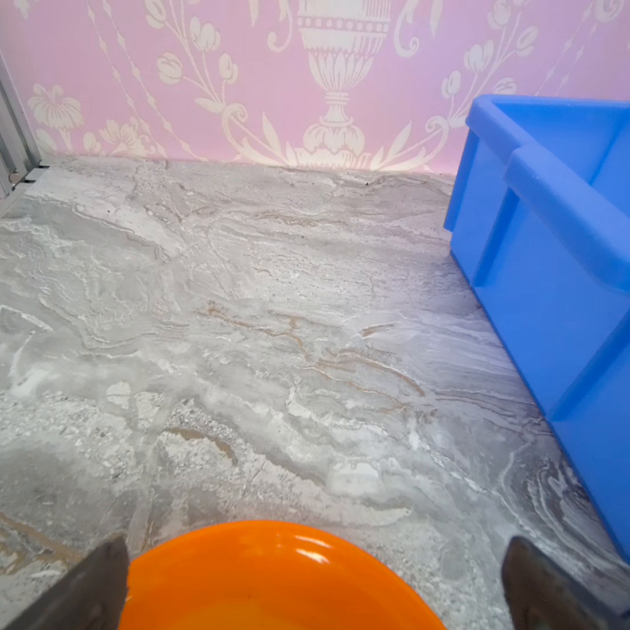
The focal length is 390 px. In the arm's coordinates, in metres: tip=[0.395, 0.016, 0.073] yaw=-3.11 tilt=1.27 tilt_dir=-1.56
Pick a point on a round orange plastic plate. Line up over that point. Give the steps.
Round orange plastic plate: pixel (275, 614)
Going straight down, the gripper lands at: (303, 612)
Gap right in the image ≈ -0.009 m
Gap up in the image ≈ -0.001 m
Image right, in the arm's axes = (cos(yaw), sin(yaw)) = (cos(-3.11), sin(-3.11)) = (-1.000, -0.032)
Image up, in the arm's axes = (-sin(yaw), cos(yaw)) = (0.032, -1.000)
Move = gap right · image right + gap up · image up = -0.009 · (-1.000, -0.032) + (-0.001) · (0.032, -1.000) = (0.009, 0.001) m
Target = tip + move = (0.395, 0.016) + (0.009, 0.001) = (0.404, 0.017) m
Distance to move = √(0.009² + 0.001²) = 0.009 m
Lined up before moving (within 0.02 m)? 0.009 < 0.02, so yes
